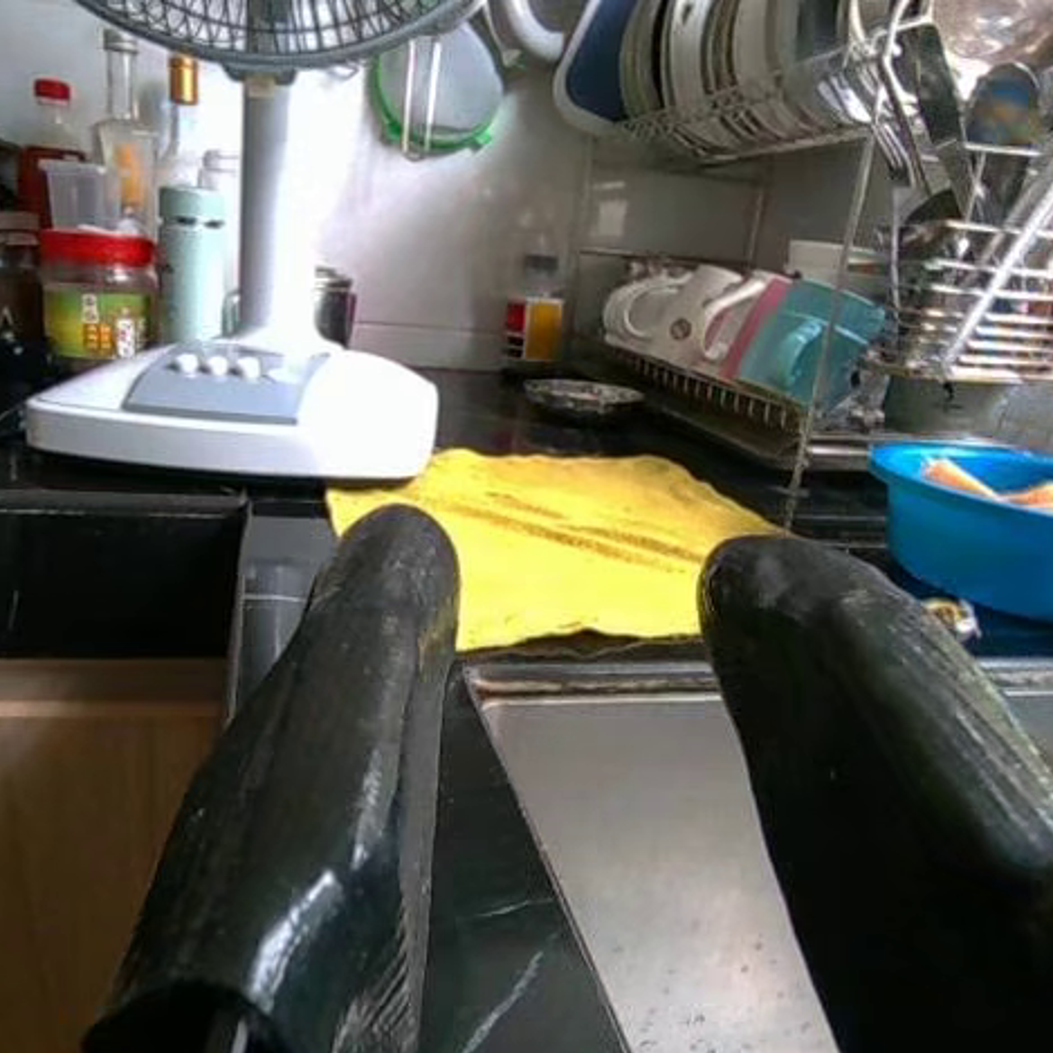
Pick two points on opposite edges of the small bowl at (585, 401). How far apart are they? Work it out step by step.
Real size ≈ 9.3 cm
Endpoints: (530, 401), (641, 401)
Apparent size = 641 - 530 = 111 px
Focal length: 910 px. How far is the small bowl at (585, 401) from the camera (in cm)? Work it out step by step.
Depth = focal length * real size / apparent size = 910 * 9.3 / 111 = 76.2 cm
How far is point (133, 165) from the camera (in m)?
0.790
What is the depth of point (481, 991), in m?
0.184
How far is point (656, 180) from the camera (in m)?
1.026
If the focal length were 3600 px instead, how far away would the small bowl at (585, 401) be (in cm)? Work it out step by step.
Depth = focal length * real size / apparent size = 3600 * 9.3 / 111 = 301.6 cm
